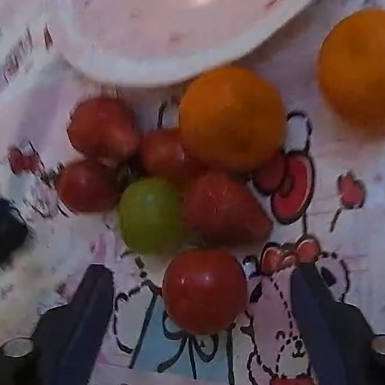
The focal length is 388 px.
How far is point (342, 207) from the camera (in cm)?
13.7
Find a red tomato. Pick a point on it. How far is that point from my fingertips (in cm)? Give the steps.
Where the fingertips would meet: pixel (205, 280), depth ≈ 12.9 cm
Red tomato: pixel (204, 290), depth ≈ 13.4 cm
Ahead = object depth − fingertip depth = 13.4 − 12.9 = 0.5 cm
Right of the fingertips ≈ -0.1 cm
Down from the fingertips ≈ 0.5 cm
Total distance = √(ahead² + right² + down²) = √(0.5² + (-0.1)² + 0.5²) = 0.7 cm
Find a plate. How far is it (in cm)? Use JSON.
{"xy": [91, 57], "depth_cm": 19.3}
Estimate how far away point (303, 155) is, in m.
0.153
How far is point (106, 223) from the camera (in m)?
0.206
